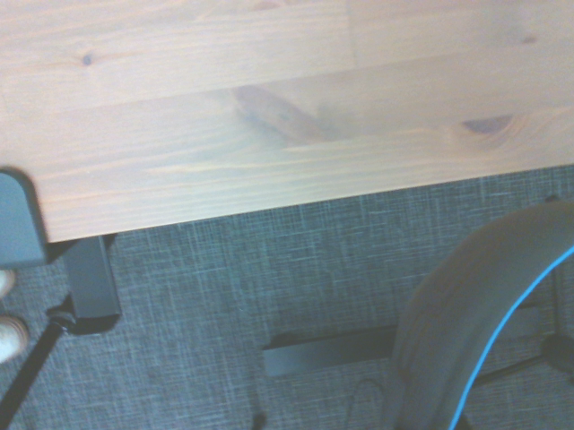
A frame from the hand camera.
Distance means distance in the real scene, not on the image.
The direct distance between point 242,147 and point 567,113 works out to 0.224 m.
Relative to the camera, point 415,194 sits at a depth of 1.130 m.
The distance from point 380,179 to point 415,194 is 0.774 m.
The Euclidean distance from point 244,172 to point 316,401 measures 0.989 m.
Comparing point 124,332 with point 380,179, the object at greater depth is point 124,332.
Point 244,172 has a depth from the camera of 0.380 m.
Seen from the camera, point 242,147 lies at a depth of 0.376 m.
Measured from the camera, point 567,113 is 0.376 m away.
